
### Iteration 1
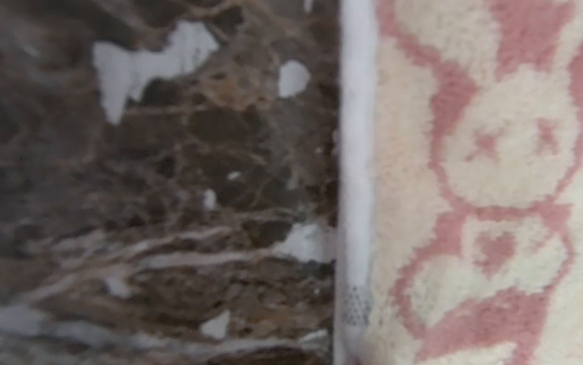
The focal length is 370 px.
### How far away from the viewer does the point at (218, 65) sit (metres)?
around 0.069 m


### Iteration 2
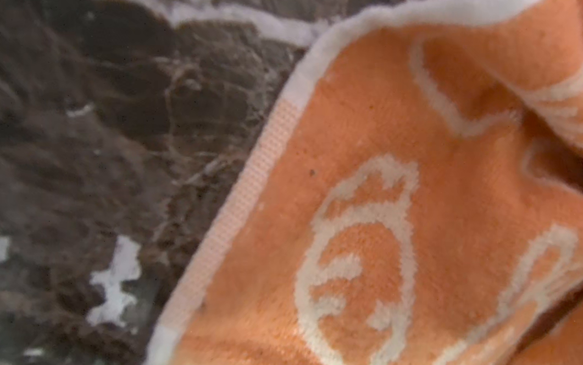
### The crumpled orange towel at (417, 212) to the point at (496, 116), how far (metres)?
around 0.032 m


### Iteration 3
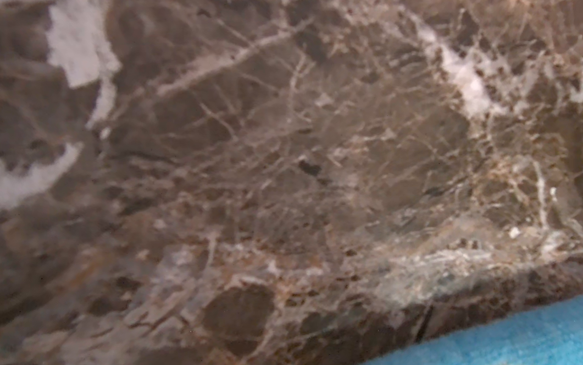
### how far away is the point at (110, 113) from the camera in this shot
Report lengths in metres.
around 0.085 m


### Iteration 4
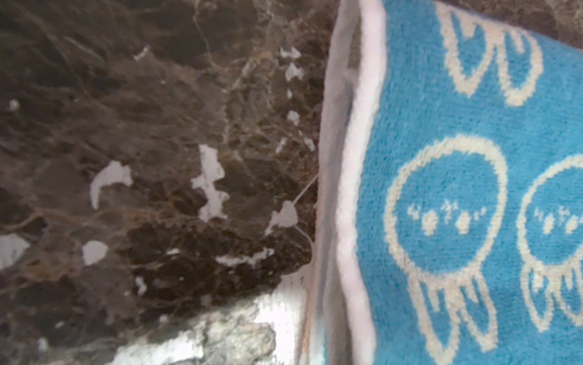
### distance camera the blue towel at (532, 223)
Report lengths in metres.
around 0.122 m

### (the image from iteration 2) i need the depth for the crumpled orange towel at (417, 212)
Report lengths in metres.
around 0.099 m


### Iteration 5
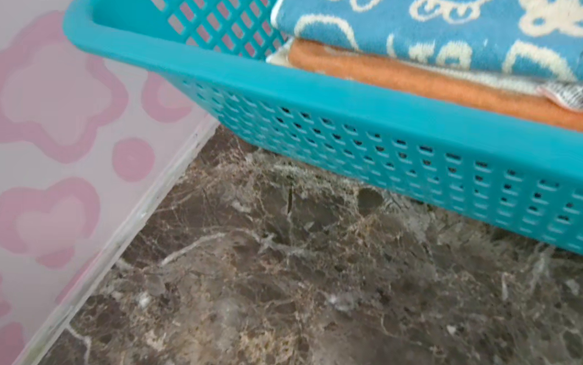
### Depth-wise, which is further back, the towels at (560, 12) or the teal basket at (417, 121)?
the towels

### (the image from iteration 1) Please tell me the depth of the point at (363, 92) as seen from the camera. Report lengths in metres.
around 0.071 m

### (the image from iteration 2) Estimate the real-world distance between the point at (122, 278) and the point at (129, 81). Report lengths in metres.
around 0.040 m

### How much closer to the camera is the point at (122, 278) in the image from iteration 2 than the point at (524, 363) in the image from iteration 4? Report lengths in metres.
0.036 m

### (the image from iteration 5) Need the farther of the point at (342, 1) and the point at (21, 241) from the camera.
the point at (21, 241)

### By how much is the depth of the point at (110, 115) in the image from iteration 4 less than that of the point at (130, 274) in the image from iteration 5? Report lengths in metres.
0.138 m

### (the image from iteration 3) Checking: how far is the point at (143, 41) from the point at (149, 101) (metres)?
around 0.011 m

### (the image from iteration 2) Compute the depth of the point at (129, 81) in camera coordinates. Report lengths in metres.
around 0.081 m

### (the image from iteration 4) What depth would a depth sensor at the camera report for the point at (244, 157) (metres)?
around 0.114 m

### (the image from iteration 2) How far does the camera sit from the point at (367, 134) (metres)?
around 0.092 m

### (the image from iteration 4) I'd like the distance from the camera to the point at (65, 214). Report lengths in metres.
around 0.107 m

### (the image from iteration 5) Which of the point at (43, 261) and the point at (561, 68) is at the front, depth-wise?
the point at (561, 68)

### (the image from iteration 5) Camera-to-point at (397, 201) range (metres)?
around 0.204 m

